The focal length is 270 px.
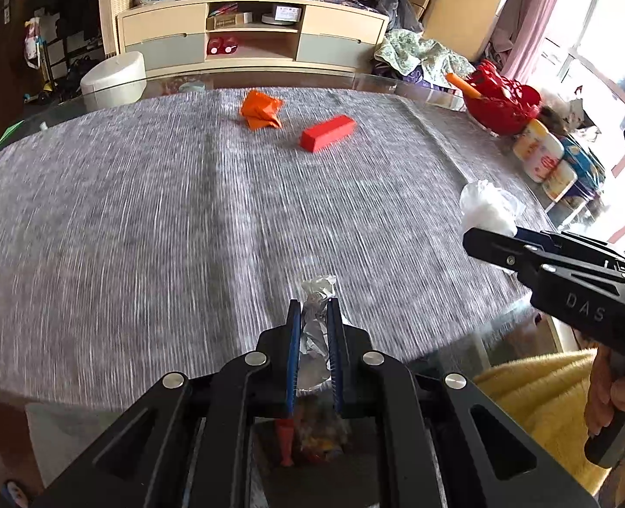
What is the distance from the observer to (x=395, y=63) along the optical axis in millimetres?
1187

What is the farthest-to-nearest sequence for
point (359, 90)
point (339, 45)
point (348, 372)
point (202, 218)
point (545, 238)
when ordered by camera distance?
point (339, 45)
point (359, 90)
point (202, 218)
point (545, 238)
point (348, 372)

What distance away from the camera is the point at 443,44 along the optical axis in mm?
1245

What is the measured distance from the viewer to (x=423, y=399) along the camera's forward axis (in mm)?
66

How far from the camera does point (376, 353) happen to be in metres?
0.08

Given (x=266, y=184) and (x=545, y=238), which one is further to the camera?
(x=266, y=184)

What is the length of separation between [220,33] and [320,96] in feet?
4.29

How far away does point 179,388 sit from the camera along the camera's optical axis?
0.208 ft

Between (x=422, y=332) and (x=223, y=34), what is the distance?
1678 millimetres

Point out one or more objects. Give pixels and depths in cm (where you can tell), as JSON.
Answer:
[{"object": "grey-clothed table", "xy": [141, 221], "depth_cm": 19.8}, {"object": "white round stool", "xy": [113, 77], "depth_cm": 66.3}, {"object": "wrap", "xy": [488, 208], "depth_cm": 13.7}, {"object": "red openwork basket", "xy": [501, 99], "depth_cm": 40.3}, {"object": "yellow cloth", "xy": [540, 404]}, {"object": "red box", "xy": [328, 132], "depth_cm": 27.7}]

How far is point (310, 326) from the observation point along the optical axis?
4.88 inches

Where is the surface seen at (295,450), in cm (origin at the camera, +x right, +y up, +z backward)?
(-3.3, -36.9, -40.2)

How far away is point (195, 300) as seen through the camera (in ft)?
0.57

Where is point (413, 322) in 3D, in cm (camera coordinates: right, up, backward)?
(7.9, -5.5, -19.6)

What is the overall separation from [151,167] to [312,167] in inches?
6.78

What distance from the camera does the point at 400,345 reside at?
0.18m

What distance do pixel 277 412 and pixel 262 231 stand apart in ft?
0.54

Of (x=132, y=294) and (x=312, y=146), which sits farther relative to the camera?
(x=312, y=146)
